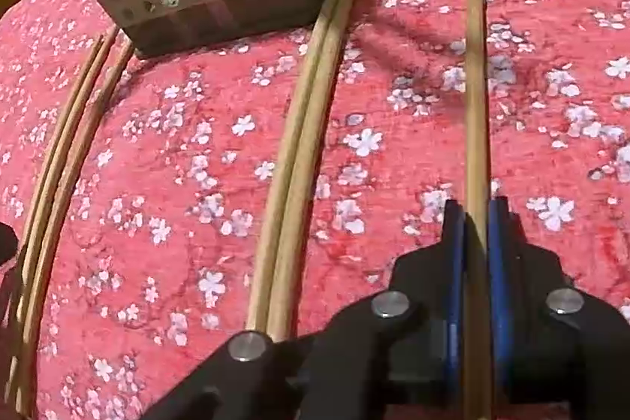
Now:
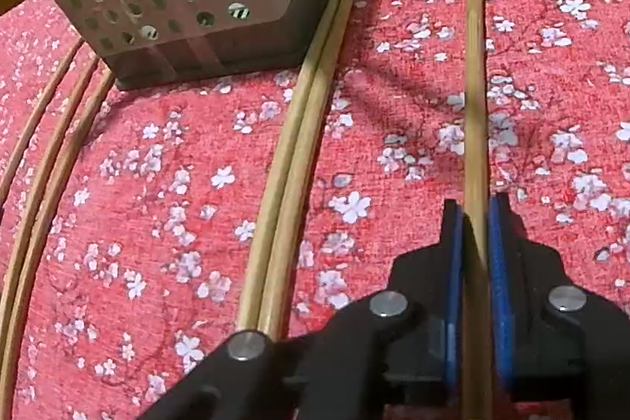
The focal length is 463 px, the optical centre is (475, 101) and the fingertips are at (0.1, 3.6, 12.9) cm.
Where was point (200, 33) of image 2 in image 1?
out of view
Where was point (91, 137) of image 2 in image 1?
[113, 103]
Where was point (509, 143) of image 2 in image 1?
[508, 81]
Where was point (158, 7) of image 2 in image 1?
out of view
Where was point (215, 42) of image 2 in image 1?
[233, 5]
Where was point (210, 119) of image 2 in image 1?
[229, 76]
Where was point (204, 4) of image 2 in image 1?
out of view
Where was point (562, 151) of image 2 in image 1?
[556, 86]
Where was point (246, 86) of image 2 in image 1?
[263, 44]
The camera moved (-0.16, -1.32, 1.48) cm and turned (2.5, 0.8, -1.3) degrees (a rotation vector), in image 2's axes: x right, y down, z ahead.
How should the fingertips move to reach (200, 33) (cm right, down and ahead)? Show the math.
Match in image 1: out of view, so can't triangulate
Estimated depth ≈ 17.2 cm
Right of the camera ≈ -11.8 cm
Down from the camera ≈ -2.9 cm
Offset = (right, down, depth) - fingertips = (-11.8, -2.9, 17.2) - (0.1, 3.6, 12.9) = (-11.9, -6.5, 4.3) cm
Between the fingers? no
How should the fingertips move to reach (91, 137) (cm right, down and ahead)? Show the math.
Match in image 1: (113, 103)
Lens distortion: too large to triangulate
Estimated depth ≈ 17.9 cm
Right of the camera ≈ -20.1 cm
Down from the camera ≈ 1.9 cm
Offset = (right, down, depth) - fingertips = (-20.1, 1.9, 17.9) - (0.1, 3.6, 12.9) = (-20.2, -1.7, 5.0) cm
Between the fingers? no
